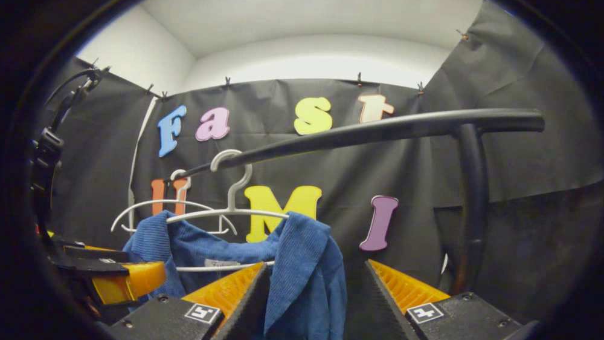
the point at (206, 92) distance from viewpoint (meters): 1.052
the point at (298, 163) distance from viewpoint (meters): 0.866
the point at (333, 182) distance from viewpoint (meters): 0.832
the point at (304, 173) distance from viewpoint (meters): 0.851
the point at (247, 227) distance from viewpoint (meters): 0.803
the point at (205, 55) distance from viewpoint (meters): 2.287
